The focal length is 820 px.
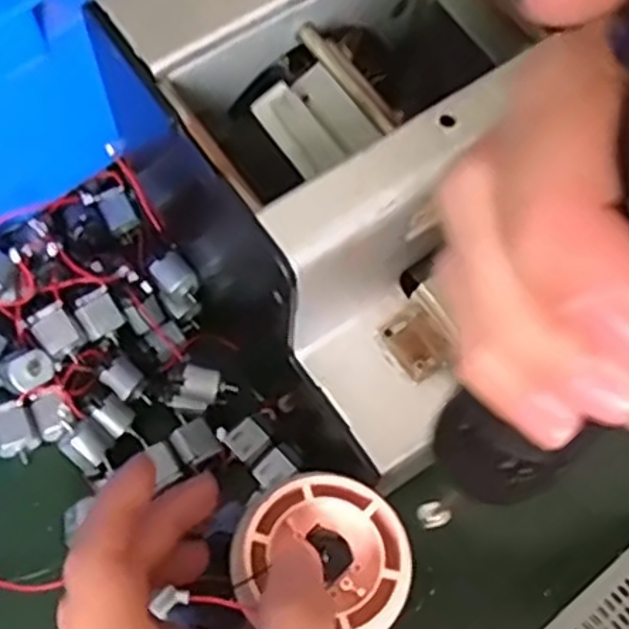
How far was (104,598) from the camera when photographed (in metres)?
0.224

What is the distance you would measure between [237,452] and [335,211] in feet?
0.478

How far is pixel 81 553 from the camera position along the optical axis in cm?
23.5

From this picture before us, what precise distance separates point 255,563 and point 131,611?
5.1cm

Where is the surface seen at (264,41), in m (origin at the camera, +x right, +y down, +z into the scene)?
(-0.019, -0.094, 0.298)

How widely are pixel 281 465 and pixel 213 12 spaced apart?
18.0 cm

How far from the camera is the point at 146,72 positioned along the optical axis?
0.885 ft

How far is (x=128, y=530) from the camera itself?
25.0cm

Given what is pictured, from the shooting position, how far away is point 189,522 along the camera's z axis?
28.2 cm

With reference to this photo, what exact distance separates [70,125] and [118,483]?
0.537ft

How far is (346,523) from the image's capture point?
280 millimetres

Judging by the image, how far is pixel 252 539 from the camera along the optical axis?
10.56 inches

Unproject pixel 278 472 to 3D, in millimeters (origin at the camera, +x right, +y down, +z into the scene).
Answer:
(-16, 69, 349)

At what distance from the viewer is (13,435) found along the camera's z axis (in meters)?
0.354

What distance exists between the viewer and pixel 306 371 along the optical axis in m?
0.300

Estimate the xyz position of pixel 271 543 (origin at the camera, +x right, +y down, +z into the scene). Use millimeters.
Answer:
(-15, 77, 268)
